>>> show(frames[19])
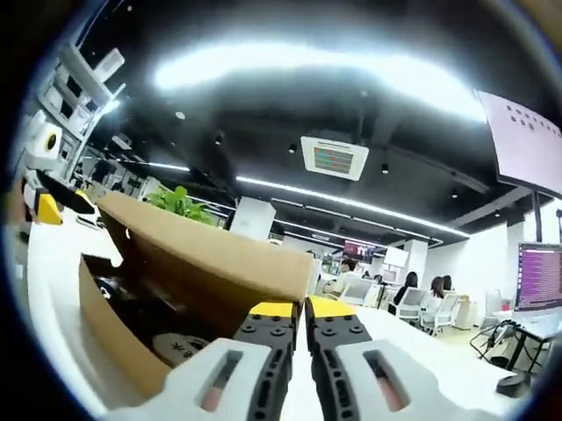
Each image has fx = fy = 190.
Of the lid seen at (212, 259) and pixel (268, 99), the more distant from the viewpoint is pixel (268, 99).
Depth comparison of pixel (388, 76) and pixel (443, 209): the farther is pixel (443, 209).
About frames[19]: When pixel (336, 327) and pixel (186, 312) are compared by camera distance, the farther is pixel (186, 312).
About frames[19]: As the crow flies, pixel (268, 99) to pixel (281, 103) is 0.18 meters.
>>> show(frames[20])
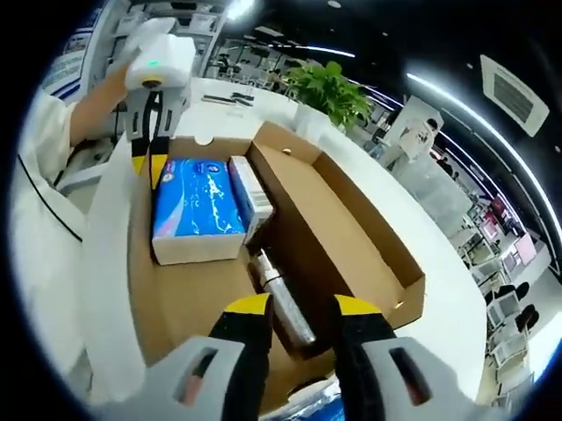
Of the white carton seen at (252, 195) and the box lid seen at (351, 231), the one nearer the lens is the white carton.
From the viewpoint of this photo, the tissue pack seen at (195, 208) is 0.17 meters away.
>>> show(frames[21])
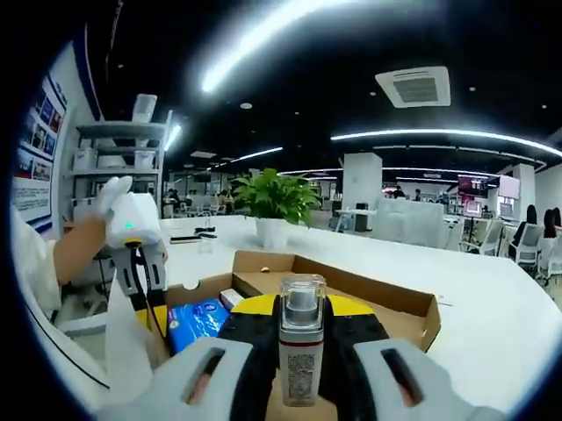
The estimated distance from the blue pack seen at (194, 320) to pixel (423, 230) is 1.13 meters.
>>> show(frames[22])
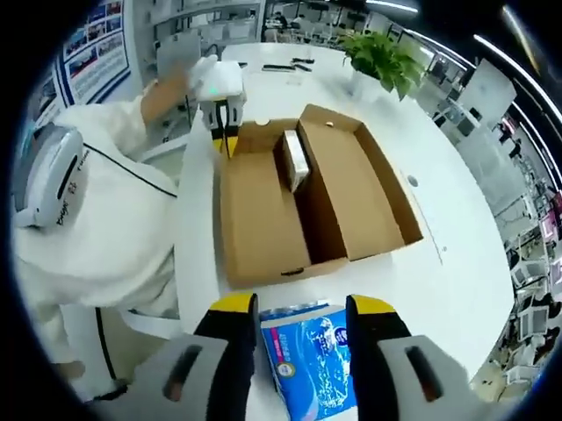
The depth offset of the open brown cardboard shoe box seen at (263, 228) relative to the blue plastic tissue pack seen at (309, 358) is 0.19 meters.
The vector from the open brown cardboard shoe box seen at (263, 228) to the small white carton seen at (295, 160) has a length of 0.13 meters.
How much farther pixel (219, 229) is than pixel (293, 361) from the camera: 0.18 meters.
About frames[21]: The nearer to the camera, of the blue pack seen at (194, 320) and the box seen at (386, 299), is the blue pack.
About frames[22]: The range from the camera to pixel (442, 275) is 0.33 meters.
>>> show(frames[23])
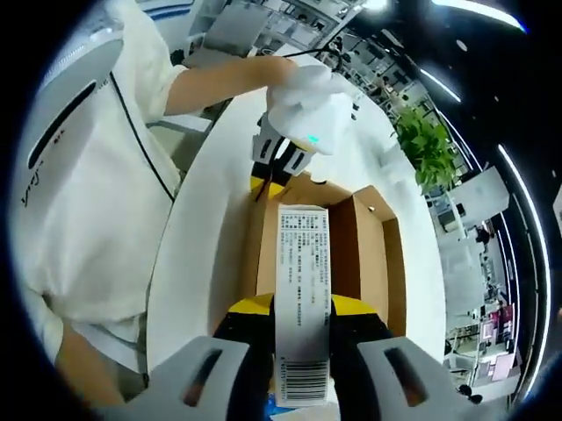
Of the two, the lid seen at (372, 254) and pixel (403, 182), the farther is pixel (403, 182).
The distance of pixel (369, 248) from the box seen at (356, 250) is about 0.05 meters.
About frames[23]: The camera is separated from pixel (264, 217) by 0.21 meters.
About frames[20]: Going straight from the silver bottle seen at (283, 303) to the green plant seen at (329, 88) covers 0.68 meters.
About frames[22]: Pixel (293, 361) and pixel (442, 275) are 0.42 meters apart.
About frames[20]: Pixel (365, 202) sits 0.29 meters from the camera.
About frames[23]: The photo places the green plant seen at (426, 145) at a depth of 0.51 meters.
